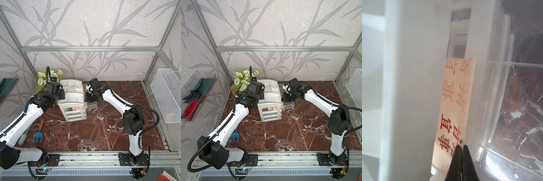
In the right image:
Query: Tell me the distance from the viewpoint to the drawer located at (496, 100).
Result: 22.8 cm
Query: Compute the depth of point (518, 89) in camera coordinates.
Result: 20.1 cm
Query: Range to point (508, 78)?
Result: 21.1 cm
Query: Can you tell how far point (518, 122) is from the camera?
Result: 20.2 cm
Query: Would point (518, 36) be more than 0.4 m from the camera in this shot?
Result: nope
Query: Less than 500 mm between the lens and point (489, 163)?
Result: yep
